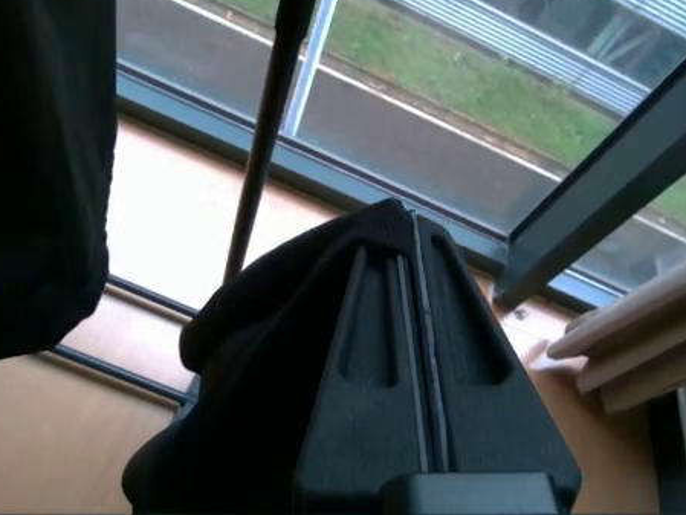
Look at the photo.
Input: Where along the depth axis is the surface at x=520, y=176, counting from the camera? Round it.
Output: 119 cm
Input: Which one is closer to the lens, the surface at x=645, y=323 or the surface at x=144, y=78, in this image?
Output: the surface at x=645, y=323
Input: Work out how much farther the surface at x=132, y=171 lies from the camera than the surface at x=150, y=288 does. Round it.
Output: 17 cm
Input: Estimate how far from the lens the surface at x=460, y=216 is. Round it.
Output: 132 cm
